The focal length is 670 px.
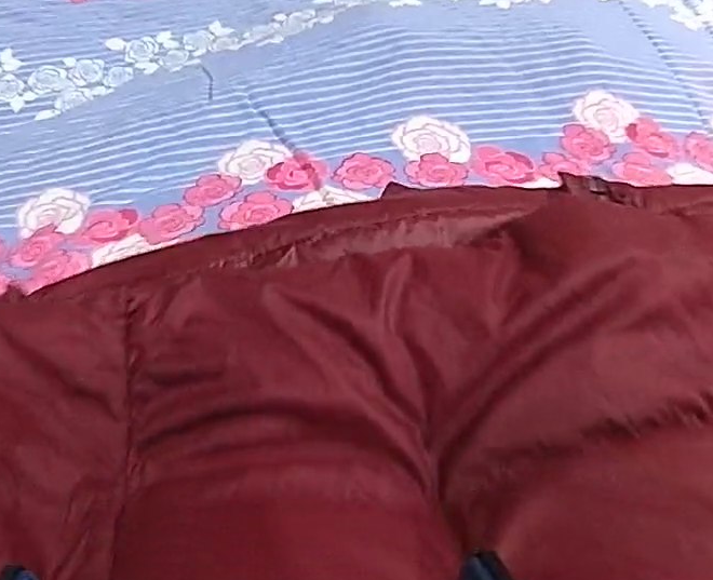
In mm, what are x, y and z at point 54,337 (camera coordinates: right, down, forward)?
(-80, 11, 166)

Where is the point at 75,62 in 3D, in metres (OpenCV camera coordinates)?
(-0.170, -0.150, 0.381)

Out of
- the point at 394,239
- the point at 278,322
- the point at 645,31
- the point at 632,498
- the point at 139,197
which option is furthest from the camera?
the point at 645,31

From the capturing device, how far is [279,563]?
117 mm

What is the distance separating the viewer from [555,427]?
142 millimetres

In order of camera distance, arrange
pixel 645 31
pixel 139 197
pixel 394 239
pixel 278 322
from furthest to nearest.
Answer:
pixel 645 31, pixel 139 197, pixel 394 239, pixel 278 322

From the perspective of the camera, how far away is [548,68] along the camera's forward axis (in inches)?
14.20

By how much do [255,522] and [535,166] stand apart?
24.9 centimetres

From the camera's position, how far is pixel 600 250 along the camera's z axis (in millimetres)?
175

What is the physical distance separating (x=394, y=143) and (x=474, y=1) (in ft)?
0.476

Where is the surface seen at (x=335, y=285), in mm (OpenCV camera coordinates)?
(-5, -1, 174)

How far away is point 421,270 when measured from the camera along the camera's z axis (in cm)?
17.7

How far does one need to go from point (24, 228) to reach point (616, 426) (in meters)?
0.261

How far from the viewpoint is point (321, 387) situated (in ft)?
0.491

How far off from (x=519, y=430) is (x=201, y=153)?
235 mm

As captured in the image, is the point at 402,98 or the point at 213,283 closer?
the point at 213,283

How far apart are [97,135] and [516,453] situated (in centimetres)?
28.7

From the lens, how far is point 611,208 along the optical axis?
197mm

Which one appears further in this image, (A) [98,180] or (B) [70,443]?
(A) [98,180]

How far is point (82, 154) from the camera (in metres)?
0.324

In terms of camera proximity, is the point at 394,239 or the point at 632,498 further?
the point at 394,239

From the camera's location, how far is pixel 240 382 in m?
0.150

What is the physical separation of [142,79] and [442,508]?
12.90 inches
